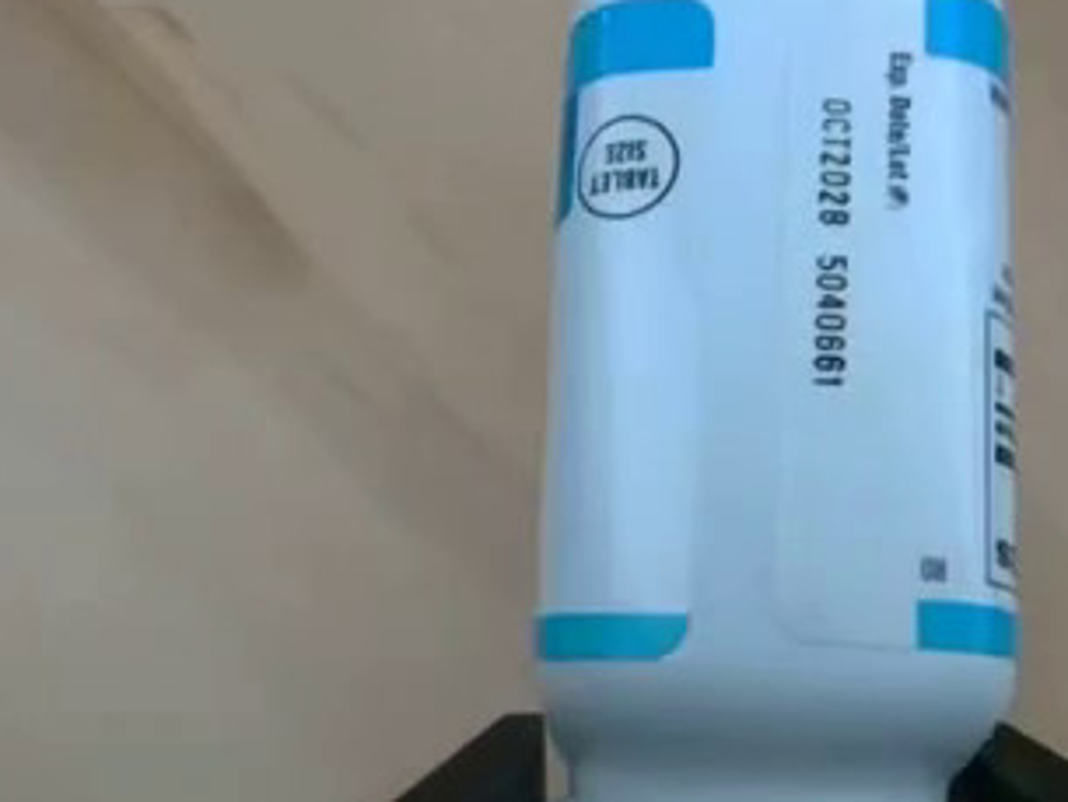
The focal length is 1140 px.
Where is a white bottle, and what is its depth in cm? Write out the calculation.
Location: (779, 502)
Edges: (544, 513), (1010, 513)
Size in the image = 1010 - 544 = 466 px
Physical size ~ 3.4 cm
Depth = focal length * physical size / size in the image = 1140 * 3.4 / 466 = 8.3 cm
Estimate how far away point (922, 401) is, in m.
0.082
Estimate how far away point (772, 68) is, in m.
0.085
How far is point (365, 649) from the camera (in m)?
0.148
